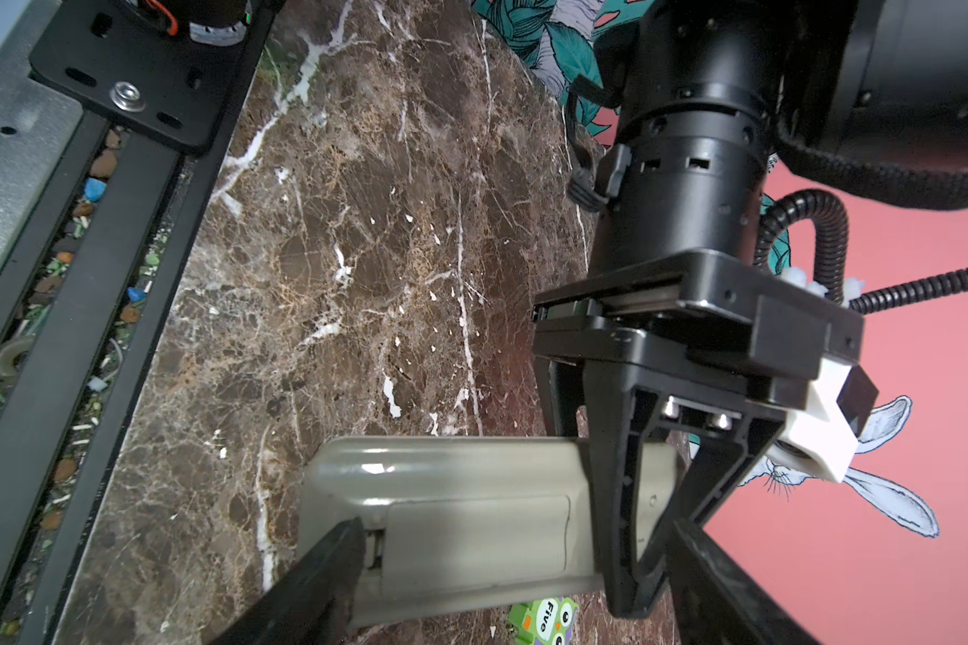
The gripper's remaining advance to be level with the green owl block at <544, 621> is 0.117 metres.
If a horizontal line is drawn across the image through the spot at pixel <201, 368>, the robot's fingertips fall below it.
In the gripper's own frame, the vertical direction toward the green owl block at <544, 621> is down.
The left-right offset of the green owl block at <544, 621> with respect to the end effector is 0.030 metres right.
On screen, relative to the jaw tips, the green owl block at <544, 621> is lower.
